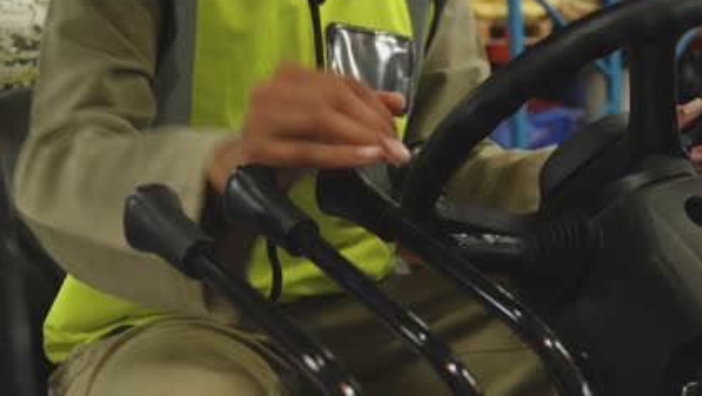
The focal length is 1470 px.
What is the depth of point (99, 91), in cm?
133.9
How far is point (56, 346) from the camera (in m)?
1.53
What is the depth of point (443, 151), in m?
1.23
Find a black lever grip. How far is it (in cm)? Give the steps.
Position in the image: (265, 207)
Edges: (232, 173), (300, 252)
Size in pixels = sqrt((300 - 232)^2 + (252 - 173)^2) = 104 px
Physical size: about 7.8 cm
Distance = focal length * physical size / size in pixels = 1470 * 7.8 / 104 = 110.2 cm
